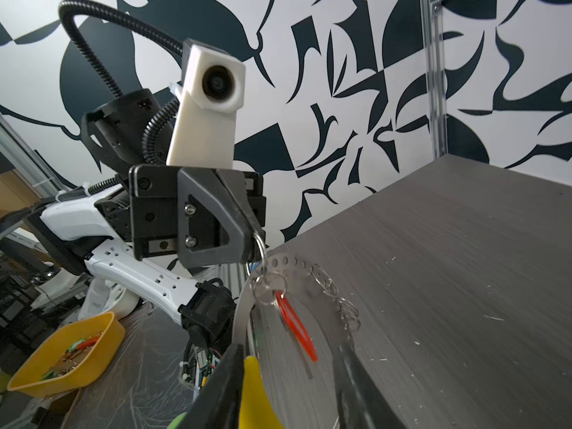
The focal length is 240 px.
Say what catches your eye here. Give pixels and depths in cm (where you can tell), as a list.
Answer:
- red tag [295, 326]
- grey keyring [240, 315]
- yellow bin [69, 356]: 65.7 cm
- small silver ring [259, 241]

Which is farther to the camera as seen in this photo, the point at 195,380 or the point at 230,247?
the point at 195,380

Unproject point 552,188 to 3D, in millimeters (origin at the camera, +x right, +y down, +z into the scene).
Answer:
(559, -52, 498)

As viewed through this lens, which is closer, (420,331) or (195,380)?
(420,331)

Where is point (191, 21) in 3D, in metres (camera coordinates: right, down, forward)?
(-0.205, -0.391, 0.528)

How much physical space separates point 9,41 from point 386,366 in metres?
0.88

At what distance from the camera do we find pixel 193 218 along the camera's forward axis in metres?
0.16

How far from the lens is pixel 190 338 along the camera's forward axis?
0.42 m

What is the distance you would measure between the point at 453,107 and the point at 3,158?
120.7 cm

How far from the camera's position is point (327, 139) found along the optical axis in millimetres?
707

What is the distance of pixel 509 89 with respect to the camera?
546 mm

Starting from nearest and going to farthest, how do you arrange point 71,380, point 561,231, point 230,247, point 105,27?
point 230,247 < point 561,231 < point 105,27 < point 71,380

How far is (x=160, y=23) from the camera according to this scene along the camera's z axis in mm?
517

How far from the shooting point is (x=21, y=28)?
47.3cm

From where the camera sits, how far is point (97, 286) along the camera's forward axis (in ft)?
2.50

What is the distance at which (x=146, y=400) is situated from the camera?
47.7 cm

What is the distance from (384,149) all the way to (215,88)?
71.2 cm

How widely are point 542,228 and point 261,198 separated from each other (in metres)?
0.54
